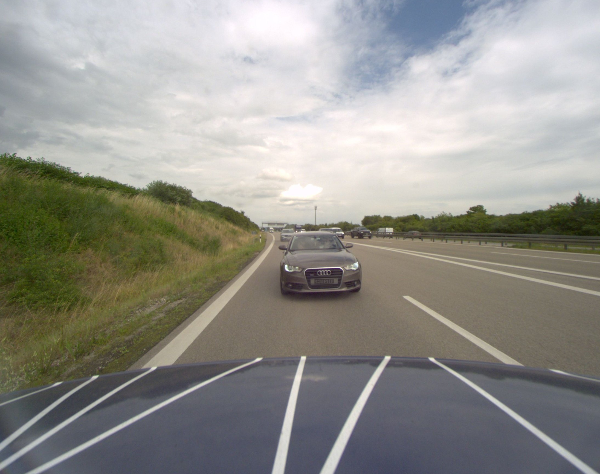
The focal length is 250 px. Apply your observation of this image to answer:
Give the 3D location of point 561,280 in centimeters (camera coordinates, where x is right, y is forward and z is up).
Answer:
(751, 705, -124)

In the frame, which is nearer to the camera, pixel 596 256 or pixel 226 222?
pixel 596 256

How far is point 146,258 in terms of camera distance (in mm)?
10144

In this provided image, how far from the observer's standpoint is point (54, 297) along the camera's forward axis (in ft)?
19.5

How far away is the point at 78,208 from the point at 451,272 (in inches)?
587

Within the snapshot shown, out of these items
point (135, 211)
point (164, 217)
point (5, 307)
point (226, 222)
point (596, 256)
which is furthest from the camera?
point (226, 222)

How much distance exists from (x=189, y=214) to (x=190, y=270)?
65.1ft

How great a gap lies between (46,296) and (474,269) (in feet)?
42.0

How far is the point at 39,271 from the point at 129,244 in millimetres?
5764

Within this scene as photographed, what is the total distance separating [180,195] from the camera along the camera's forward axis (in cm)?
4833

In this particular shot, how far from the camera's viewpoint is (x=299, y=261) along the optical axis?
5.86 m

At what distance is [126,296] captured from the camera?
7526 mm

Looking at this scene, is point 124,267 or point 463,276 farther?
point 124,267

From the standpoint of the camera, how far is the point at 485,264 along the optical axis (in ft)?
33.6

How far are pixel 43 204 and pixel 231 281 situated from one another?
7.84 meters

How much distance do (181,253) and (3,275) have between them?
852cm

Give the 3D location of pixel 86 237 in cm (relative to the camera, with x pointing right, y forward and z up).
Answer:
(-770, 909, -3)

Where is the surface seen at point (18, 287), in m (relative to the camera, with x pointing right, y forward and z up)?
(-6.38, 5.78, -1.15)

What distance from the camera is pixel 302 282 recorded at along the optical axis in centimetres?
510

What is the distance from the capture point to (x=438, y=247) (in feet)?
65.3

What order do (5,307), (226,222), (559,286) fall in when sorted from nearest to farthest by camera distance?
(5,307), (559,286), (226,222)

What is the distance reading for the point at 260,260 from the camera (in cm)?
1326

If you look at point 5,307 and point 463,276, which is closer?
point 5,307
